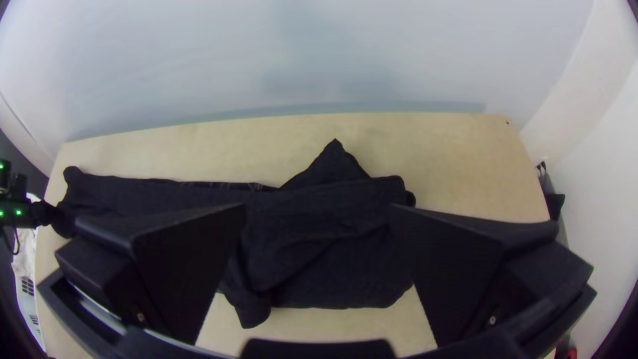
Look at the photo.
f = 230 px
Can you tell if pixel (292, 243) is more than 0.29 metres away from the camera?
No.
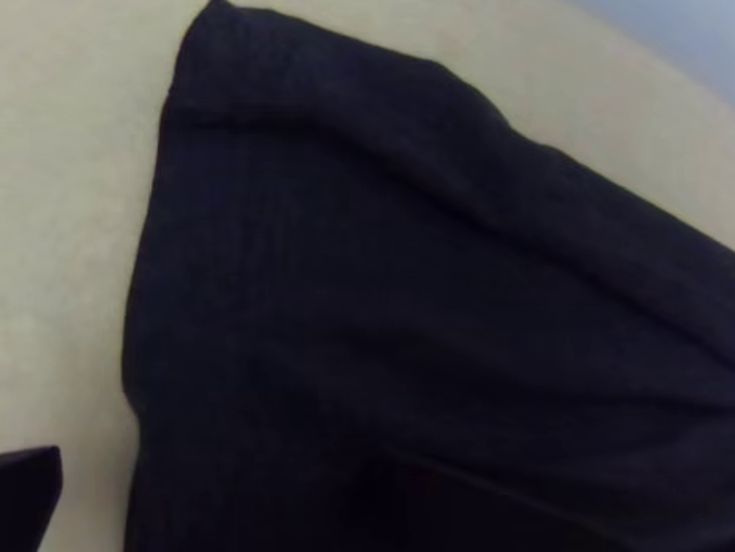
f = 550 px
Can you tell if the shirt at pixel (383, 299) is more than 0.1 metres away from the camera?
Yes.
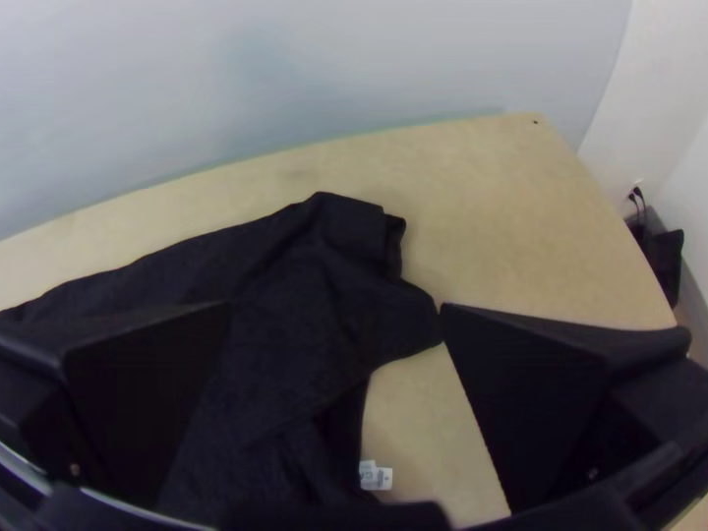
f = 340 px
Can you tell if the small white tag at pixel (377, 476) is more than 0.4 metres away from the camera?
No.
